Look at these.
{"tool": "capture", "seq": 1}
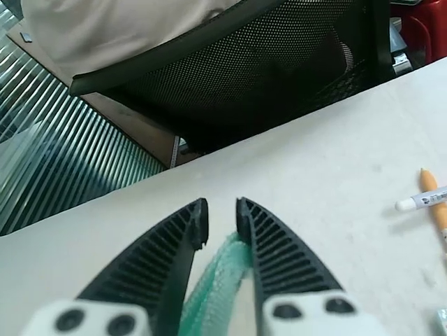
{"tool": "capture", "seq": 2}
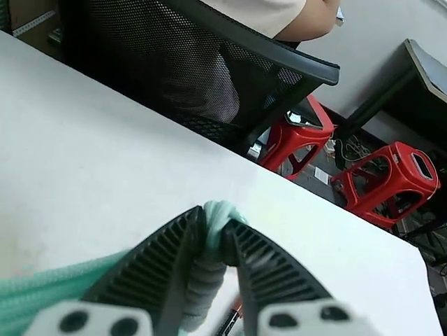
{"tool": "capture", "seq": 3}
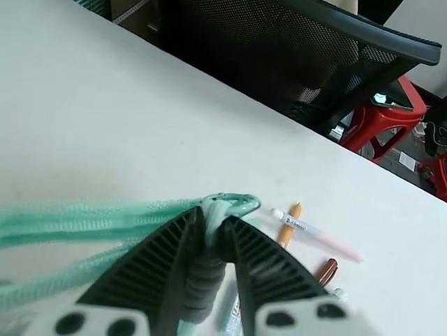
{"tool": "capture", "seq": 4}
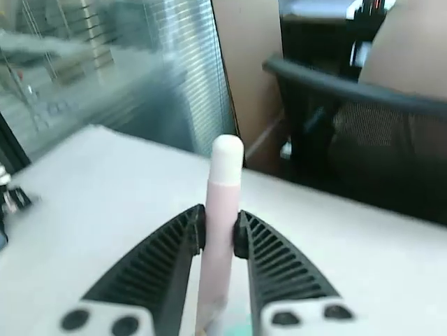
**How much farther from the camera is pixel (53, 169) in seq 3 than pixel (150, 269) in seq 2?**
23.7 cm

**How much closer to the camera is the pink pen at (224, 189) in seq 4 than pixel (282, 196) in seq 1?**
18.8 cm

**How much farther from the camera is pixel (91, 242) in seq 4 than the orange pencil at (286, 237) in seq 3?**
11.4 cm

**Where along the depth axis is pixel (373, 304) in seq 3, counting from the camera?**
39.0 cm

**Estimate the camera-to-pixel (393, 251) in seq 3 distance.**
44.0 cm

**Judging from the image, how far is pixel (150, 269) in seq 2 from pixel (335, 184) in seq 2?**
191.4 cm

